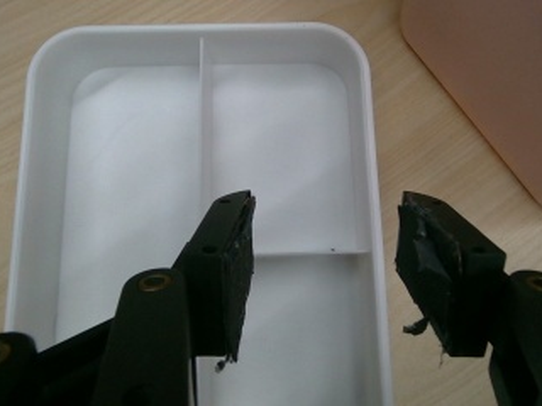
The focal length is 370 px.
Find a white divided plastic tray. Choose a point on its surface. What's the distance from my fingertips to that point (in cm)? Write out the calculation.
Where the fingertips would meet: at (327, 227), depth ≈ 11.4 cm
White divided plastic tray: at (183, 114), depth ≈ 19.7 cm
Forward = object depth - fingertip depth = 19.7 - 11.4 = 8.3 cm
Right of the fingertips ≈ -7.0 cm
Down from the fingertips ≈ -5.5 cm
Straight-line distance = √(forward² + right² + down²) = √(8.3² + (-7.0)² + (-5.5)²) = 12.2 cm
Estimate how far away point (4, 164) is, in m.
0.190
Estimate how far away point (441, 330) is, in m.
0.079
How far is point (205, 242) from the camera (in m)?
0.080
